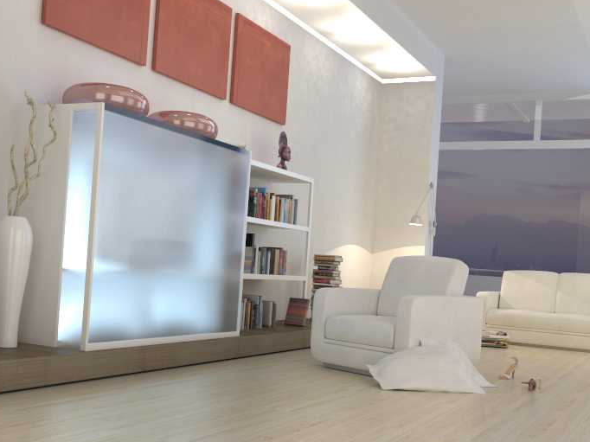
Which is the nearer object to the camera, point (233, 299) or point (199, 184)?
point (199, 184)

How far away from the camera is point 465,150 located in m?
16.8

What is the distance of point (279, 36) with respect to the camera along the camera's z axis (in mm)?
7574

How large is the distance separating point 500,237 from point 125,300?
1354 centimetres

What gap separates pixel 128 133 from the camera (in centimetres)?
452

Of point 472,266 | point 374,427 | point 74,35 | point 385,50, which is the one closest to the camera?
point 374,427

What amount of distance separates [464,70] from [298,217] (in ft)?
13.4

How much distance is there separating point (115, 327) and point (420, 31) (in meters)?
6.06

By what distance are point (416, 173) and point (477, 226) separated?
743 centimetres

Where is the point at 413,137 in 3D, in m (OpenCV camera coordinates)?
(1.51, -1.06, 9.86)

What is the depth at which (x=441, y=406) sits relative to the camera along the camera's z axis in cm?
414

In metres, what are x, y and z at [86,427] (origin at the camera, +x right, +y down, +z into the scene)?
(-0.85, 0.84, 3.09)

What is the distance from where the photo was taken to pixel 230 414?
355cm

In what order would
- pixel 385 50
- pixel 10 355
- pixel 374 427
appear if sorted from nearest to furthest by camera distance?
pixel 374 427, pixel 10 355, pixel 385 50

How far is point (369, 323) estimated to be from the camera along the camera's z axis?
5199 mm

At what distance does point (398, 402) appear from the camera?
13.8 feet

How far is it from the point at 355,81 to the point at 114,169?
539 cm

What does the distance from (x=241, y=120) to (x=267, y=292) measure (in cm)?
171

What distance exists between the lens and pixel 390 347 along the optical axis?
199 inches

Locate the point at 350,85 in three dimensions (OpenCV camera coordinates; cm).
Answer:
(66, -161, 918)

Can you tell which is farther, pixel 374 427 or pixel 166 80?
pixel 166 80

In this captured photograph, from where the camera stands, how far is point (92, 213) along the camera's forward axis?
14.1ft

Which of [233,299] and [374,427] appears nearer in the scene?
[374,427]
